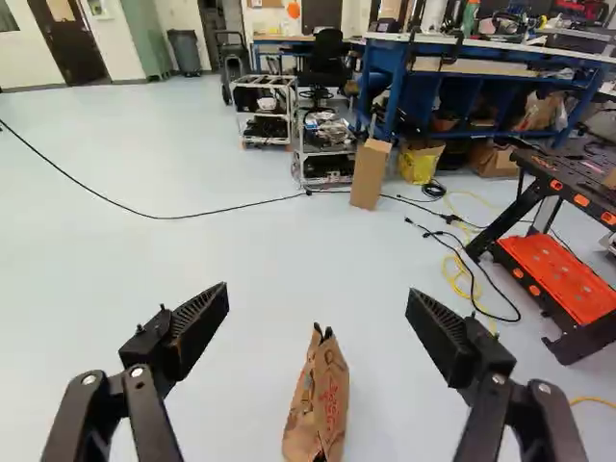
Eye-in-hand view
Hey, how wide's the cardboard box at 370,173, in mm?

202 mm

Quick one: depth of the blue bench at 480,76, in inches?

59.1 in

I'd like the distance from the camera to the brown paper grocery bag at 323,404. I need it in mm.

604 mm

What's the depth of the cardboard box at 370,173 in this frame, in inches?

61.5 in

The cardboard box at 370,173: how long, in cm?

46.8 cm

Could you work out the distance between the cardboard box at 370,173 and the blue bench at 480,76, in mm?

981 mm

